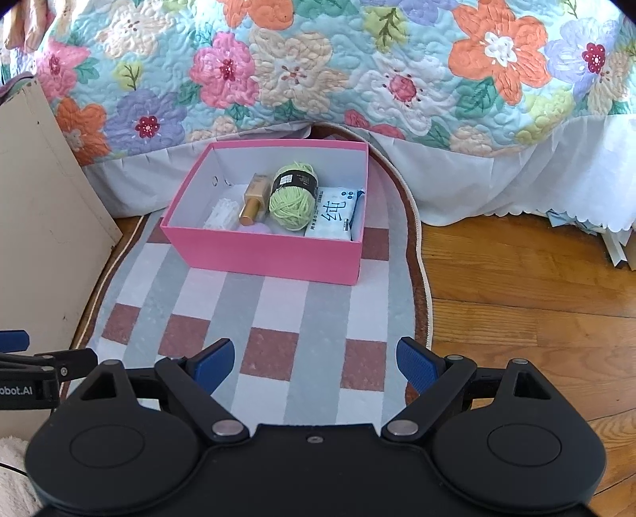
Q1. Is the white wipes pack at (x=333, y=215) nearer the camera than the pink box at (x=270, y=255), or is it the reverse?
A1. pink box

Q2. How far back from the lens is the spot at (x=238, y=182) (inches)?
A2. 22

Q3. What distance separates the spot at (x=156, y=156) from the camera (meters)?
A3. 0.49

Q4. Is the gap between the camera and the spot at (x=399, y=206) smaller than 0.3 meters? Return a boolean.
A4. False

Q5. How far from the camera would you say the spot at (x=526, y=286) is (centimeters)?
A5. 43

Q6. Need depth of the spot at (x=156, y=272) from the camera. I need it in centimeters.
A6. 47

